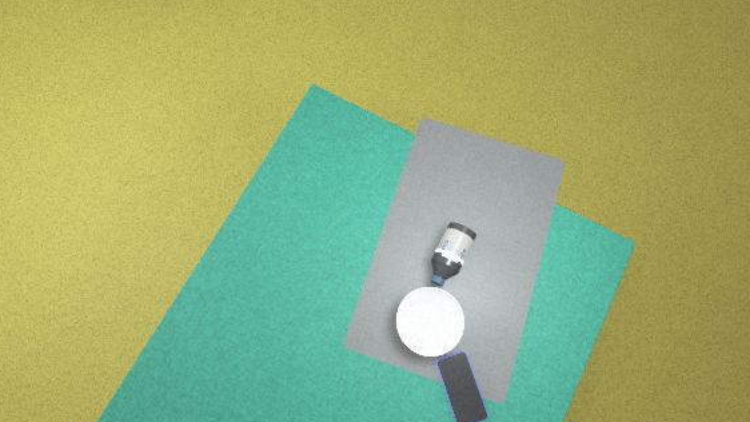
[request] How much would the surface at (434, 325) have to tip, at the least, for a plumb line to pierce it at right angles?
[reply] 0 degrees
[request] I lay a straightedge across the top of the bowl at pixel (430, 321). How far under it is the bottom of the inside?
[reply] 38 mm
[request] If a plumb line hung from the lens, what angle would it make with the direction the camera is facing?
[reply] 15 degrees
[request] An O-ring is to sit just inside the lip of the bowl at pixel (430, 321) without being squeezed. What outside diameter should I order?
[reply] 138 mm
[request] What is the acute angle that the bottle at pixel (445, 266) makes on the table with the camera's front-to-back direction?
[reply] 26 degrees
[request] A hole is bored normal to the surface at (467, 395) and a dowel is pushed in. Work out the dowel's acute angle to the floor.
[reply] 90 degrees
